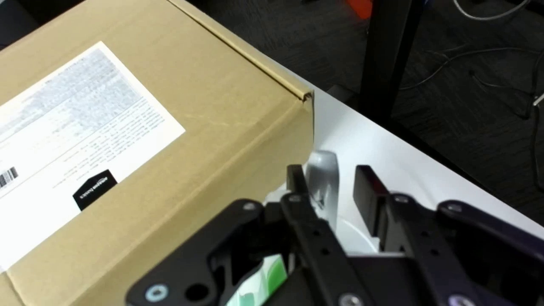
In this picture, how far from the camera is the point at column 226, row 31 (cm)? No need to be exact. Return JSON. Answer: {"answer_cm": 26}
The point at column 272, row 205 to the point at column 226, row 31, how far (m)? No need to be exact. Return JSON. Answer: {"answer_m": 0.19}
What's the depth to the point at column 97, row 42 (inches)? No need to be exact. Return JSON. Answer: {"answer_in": 11}
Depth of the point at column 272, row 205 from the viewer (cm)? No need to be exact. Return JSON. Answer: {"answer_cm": 13}
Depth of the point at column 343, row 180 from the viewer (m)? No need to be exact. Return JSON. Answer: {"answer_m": 0.28}
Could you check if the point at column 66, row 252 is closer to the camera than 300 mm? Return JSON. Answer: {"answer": true}
